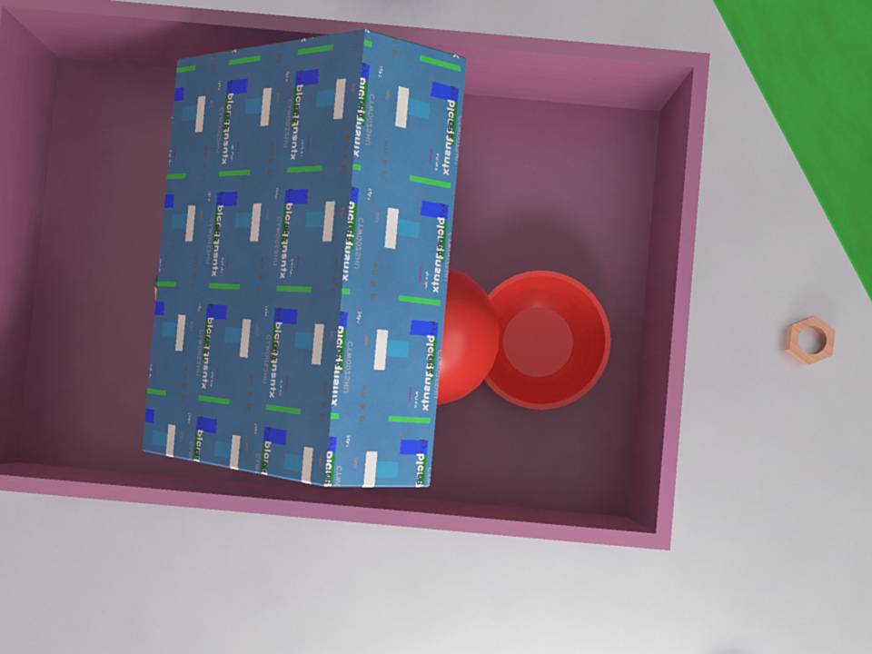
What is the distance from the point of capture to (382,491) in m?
0.882

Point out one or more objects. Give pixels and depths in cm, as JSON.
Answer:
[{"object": "bowl", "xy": [547, 340], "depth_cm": 88.3}]

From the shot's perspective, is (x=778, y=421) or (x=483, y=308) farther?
(x=778, y=421)

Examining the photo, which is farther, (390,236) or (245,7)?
(245,7)

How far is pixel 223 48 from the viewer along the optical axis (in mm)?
832

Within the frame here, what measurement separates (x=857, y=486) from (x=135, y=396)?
0.433 metres

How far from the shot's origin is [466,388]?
809 millimetres

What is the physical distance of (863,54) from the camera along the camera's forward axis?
1.347m

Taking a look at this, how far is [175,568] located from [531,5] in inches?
15.75

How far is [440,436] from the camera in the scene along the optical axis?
88.4 centimetres

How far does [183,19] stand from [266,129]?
10.6 cm

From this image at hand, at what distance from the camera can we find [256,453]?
700mm

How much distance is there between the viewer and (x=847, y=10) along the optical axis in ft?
4.378

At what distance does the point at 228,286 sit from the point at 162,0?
258 millimetres

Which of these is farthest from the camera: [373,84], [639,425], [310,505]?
[639,425]

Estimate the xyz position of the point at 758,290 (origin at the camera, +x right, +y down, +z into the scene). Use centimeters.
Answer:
(19.4, -2.2, 89.2)

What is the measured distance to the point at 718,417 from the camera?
888 mm

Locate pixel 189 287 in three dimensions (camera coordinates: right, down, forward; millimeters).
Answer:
(-125, -20, 752)
